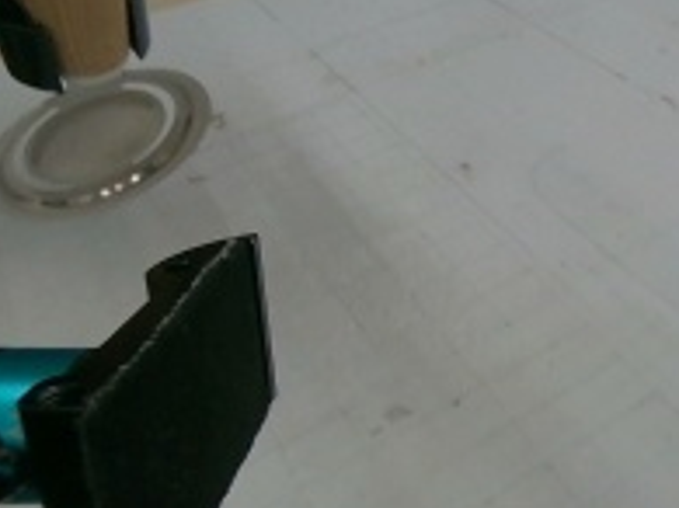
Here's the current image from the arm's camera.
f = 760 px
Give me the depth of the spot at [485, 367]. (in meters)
0.275
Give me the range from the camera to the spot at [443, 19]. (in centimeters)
49.3
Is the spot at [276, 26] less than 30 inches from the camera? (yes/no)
Yes
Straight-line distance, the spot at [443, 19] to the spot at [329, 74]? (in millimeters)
93
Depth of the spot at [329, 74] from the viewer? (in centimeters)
46.3
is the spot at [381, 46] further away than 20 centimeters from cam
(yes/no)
Yes
